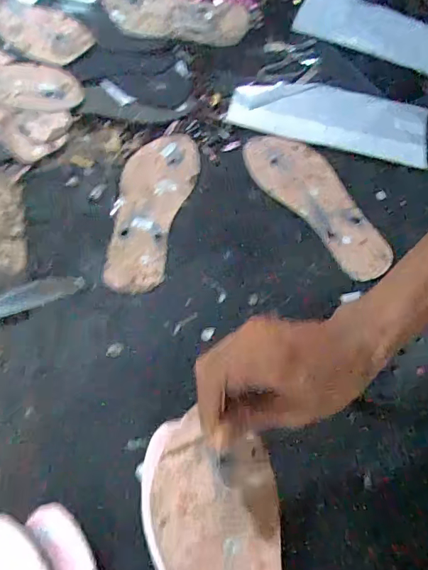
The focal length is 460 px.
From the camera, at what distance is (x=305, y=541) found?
34.3 centimetres

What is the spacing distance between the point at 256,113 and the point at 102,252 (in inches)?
11.99

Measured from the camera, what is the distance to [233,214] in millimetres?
571

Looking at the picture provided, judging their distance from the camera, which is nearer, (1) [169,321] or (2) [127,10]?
(1) [169,321]

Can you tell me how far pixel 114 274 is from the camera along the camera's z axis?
0.534 m

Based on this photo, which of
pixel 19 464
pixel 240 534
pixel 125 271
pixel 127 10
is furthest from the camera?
pixel 127 10

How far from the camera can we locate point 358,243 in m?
0.572

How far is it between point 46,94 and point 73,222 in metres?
0.231

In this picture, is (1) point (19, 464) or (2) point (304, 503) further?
(1) point (19, 464)

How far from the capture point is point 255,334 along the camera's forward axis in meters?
0.346

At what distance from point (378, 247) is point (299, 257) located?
105 millimetres

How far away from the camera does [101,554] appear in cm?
44.5

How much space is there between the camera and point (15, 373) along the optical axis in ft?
1.640

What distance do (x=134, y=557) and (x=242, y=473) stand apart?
0.544 ft

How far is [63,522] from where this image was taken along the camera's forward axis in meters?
0.428

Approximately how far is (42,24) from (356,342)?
70.5 cm

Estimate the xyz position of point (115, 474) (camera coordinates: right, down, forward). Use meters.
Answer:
(-0.097, 0.185, 0.475)

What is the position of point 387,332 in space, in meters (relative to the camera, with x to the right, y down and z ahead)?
(0.131, 0.035, 0.345)

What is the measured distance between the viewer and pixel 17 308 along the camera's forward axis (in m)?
0.514

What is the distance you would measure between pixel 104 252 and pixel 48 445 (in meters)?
0.211

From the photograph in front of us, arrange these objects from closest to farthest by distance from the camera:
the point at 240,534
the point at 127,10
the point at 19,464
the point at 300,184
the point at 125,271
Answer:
1. the point at 240,534
2. the point at 19,464
3. the point at 125,271
4. the point at 300,184
5. the point at 127,10

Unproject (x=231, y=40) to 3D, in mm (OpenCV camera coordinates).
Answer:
(26, -374, 667)

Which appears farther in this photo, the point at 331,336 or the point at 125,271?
the point at 125,271
